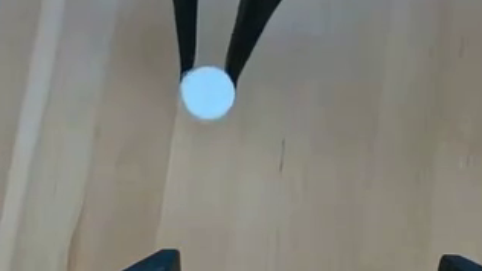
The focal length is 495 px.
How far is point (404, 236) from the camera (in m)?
0.355
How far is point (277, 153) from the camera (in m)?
0.340
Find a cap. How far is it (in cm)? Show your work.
Position in the image: (208, 93)
Endpoints: (180, 93), (234, 93)
Apparent span = 234 - 180 = 54 px
Actual span ≈ 2.7 cm
Depth = focal length × actual span / apparent span = 495 × 2.7 / 54 = 24.8 cm
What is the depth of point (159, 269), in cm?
9.1
